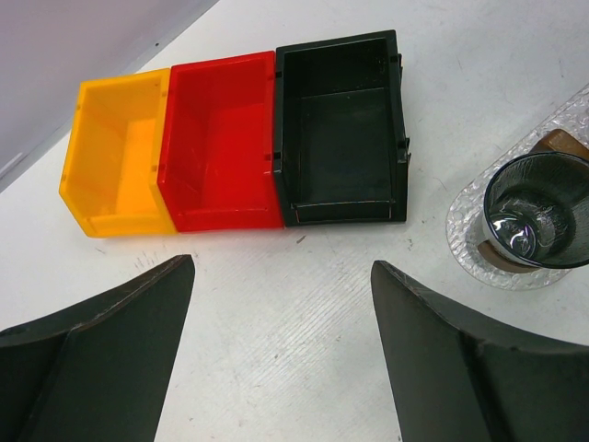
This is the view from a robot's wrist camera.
<question>how about the surface at (x=165, y=193), is it farther than 830 mm from the camera
(yes/no)</question>
<answer>no</answer>
<question>Which one is closer to the lens, the surface at (x=270, y=83) or the surface at (x=73, y=366), in this image?</question>
<answer>the surface at (x=73, y=366)</answer>
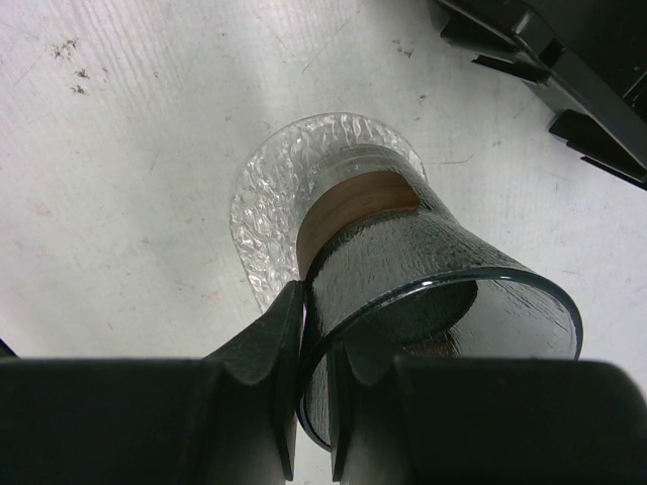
<question>how about the surface at (x=462, y=264), is it farther than 200 mm from the camera
(yes/no)</question>
<answer>no</answer>
<question>Which one is closer to the lens, the surface at (x=453, y=66) or the surface at (x=509, y=349), in this image?</question>
<answer>the surface at (x=509, y=349)</answer>
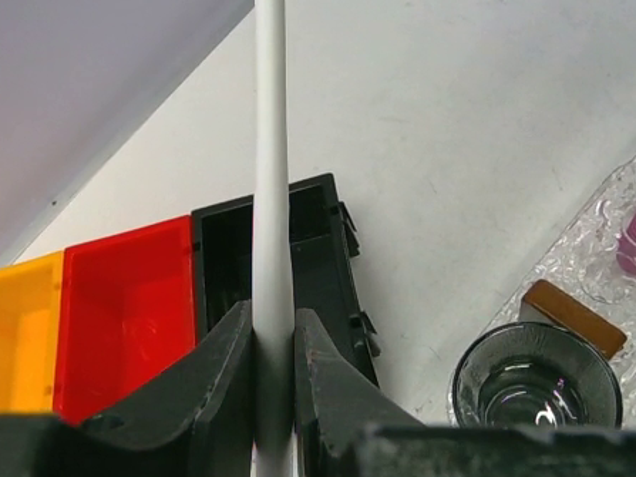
<question>how about the surface at (x=428, y=158), is it farther than 930 mm from the camera
(yes/no)</question>
<answer>no</answer>
<question>Which one is closer to the lens, the surface at (x=229, y=143) or the surface at (x=606, y=154), in this image?</question>
<answer>the surface at (x=606, y=154)</answer>
